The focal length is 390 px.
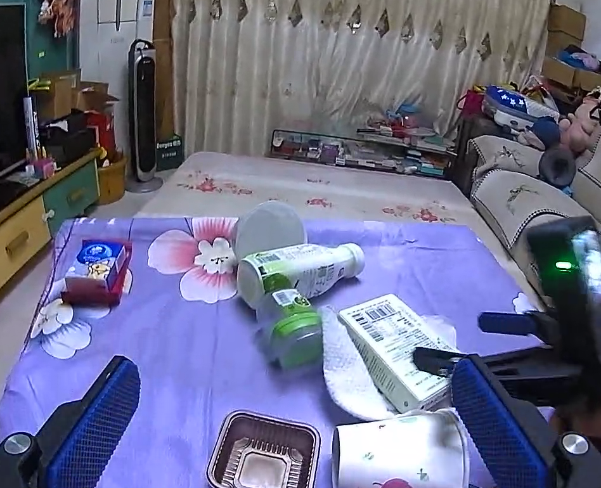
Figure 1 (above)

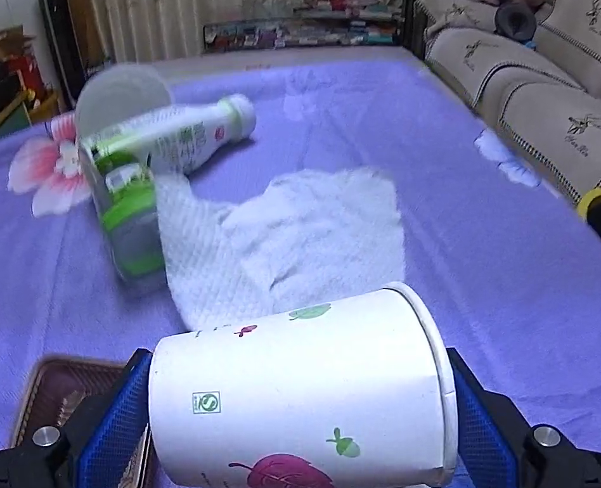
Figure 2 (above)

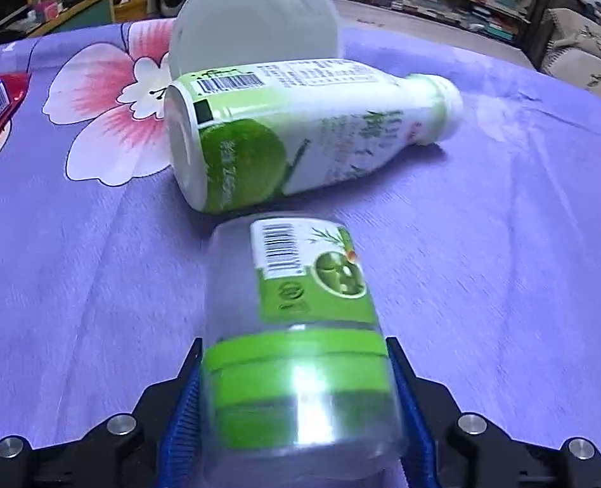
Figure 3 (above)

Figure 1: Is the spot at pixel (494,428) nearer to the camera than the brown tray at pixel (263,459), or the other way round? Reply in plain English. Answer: For the brown tray at pixel (263,459) versus the spot at pixel (494,428), closer to the camera is the spot at pixel (494,428).
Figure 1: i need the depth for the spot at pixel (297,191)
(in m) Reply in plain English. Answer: From where the picture was taken, the spot at pixel (297,191) is about 2.08 meters away.
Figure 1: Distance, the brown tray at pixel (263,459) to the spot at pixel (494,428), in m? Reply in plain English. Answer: A straight line from the brown tray at pixel (263,459) to the spot at pixel (494,428) would be 0.22 meters long.
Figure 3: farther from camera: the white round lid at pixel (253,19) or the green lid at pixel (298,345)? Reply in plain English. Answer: Between the white round lid at pixel (253,19) and the green lid at pixel (298,345), the object deeper in the scene is the white round lid.
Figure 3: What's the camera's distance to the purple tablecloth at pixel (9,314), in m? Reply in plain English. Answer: As far as I can tell, the purple tablecloth at pixel (9,314) is 0.12 meters from the camera.
